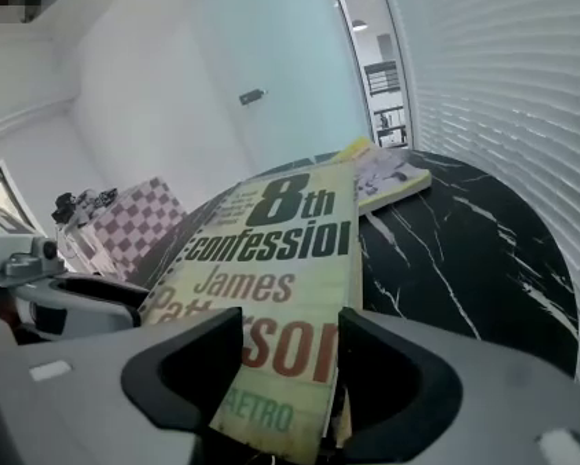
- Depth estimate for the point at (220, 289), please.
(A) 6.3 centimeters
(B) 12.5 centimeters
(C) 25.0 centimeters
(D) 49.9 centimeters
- (B)
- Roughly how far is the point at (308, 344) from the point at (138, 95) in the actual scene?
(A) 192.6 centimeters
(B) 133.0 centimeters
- (A)
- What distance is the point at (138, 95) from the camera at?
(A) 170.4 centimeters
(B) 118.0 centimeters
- (B)
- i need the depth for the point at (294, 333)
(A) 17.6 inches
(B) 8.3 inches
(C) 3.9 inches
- (C)
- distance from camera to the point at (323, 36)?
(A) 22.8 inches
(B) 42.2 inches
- (B)
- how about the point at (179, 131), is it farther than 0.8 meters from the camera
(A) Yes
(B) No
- (A)
